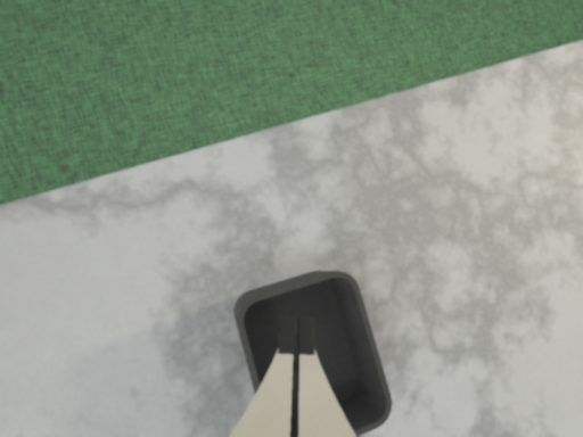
Pixel (126,49) or the bin located at (333,341), farther from camera? Answer: pixel (126,49)
Need depth of pixel (55,153) from the camera. (in inches) Number only. Answer: 36.3
What's the camera's distance to pixel (388,435)? (in inches) Number only. Answer: 11.6
Find the depth of pixel (136,394). (in inches) Number only. Answer: 10.3
How far is the bin located at (333,341) away from pixel (55,153)? (in inches) Number only. Answer: 36.7
From the camera, how far is pixel (39,298)? (in inches) Number only. Answer: 10.1
From where this photo was taken, how far away is pixel (349,9)? (in inches) Number only. Answer: 45.3
